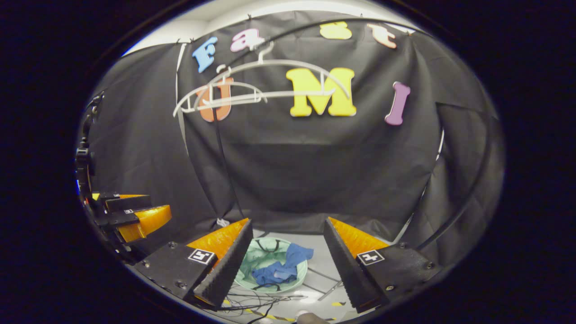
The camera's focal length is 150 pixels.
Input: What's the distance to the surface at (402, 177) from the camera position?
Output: 671 millimeters
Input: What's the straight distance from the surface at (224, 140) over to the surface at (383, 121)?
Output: 909 millimeters
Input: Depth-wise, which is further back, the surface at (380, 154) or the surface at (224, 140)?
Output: the surface at (224, 140)
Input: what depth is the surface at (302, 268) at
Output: 403 millimeters
